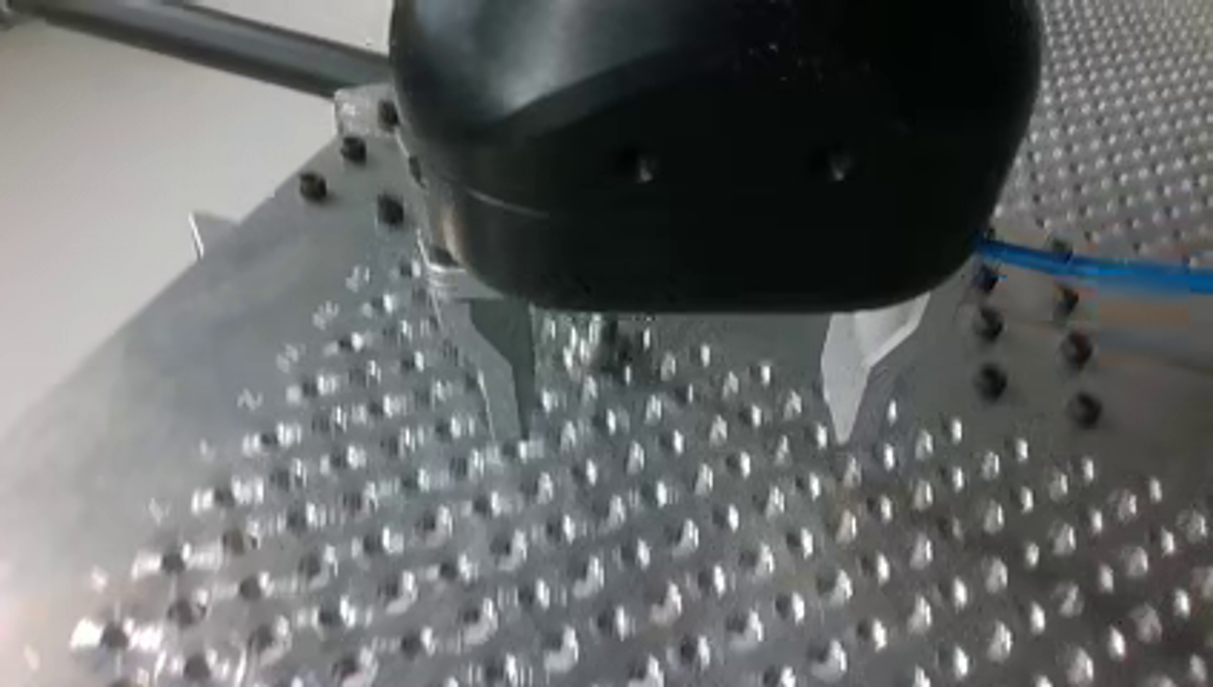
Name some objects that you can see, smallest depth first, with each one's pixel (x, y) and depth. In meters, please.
1. black screw: [1085, 407], 0.278 m
2. black screw: [991, 382], 0.280 m
3. black screw: [1077, 350], 0.299 m
4. black screw: [988, 324], 0.302 m
5. black screw: [390, 210], 0.306 m
6. black screw: [313, 187], 0.310 m
7. black screw: [1068, 299], 0.322 m
8. black screw: [985, 279], 0.326 m
9. black screw: [353, 147], 0.331 m
10. black metal bar: [296, 61], 0.450 m

